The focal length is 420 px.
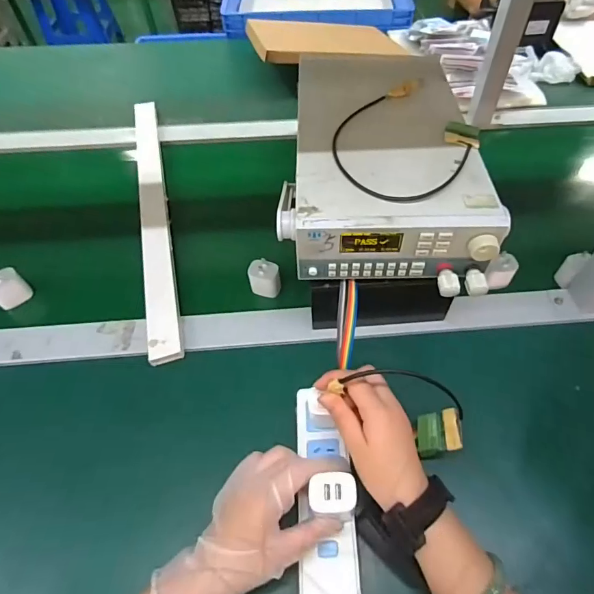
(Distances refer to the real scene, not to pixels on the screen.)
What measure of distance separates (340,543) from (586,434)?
309mm

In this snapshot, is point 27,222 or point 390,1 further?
point 390,1

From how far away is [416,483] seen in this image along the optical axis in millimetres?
392

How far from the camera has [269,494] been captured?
39.1cm

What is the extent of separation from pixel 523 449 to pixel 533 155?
0.827 metres

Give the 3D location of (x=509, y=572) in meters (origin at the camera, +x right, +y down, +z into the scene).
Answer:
(0.209, 0.260, 0.444)

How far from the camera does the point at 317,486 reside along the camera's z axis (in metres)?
0.398

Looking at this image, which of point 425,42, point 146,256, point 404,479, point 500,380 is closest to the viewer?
point 404,479

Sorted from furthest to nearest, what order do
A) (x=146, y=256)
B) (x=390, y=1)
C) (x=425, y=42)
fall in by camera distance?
1. (x=390, y=1)
2. (x=425, y=42)
3. (x=146, y=256)

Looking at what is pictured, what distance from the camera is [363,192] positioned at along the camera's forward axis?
423mm

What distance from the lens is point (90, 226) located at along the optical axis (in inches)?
44.41

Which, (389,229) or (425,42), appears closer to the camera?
(389,229)

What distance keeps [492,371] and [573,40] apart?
3.409ft

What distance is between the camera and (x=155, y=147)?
764 mm

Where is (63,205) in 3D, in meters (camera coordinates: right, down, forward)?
(-0.571, -0.238, 1.050)

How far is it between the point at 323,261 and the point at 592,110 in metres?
0.773

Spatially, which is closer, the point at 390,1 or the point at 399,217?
the point at 399,217

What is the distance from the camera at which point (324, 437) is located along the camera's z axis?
472 mm

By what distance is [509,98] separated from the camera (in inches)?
31.53

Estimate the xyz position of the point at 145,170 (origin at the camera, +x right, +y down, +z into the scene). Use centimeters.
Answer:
(-26.5, -23.0, 72.8)

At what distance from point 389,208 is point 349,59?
31.2cm

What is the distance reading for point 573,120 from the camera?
2.622ft

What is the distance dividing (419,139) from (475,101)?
0.421 metres
